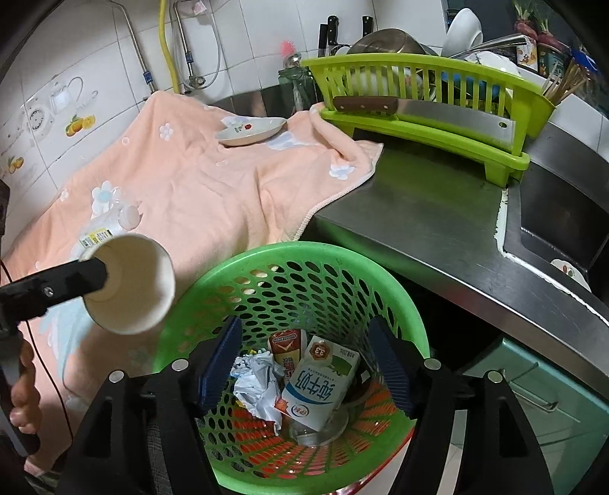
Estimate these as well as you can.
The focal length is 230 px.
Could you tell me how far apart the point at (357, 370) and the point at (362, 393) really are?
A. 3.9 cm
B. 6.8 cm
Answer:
A.
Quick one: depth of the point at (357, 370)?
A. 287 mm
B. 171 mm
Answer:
A.
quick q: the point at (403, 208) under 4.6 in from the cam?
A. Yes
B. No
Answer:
B.
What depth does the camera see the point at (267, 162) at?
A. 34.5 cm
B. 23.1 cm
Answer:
A.
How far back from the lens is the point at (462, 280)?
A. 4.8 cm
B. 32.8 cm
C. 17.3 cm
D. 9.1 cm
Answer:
C.
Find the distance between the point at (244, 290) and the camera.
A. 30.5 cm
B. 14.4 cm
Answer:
A.
